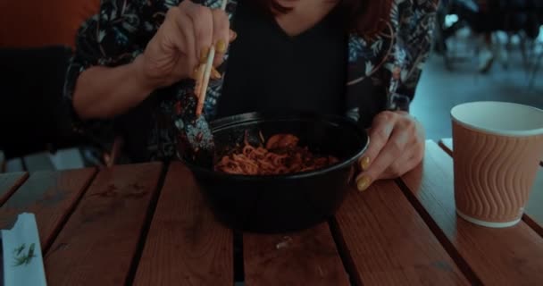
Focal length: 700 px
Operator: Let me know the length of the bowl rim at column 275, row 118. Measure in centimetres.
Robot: Maybe 18.0 centimetres.
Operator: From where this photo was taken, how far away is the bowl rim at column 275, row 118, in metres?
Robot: Looks like 0.671 metres.
